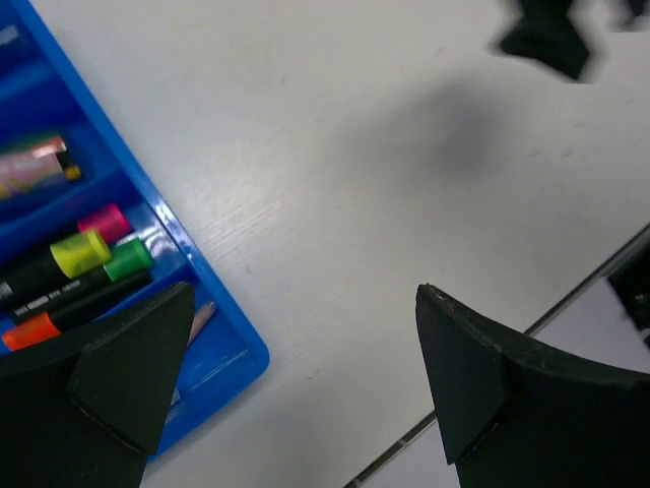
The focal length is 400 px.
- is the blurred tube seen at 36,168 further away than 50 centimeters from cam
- no
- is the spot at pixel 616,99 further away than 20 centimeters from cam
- yes
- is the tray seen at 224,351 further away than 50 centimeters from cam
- no
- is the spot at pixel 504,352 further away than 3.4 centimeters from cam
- yes
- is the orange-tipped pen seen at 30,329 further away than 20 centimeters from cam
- yes
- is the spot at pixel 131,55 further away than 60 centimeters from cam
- no
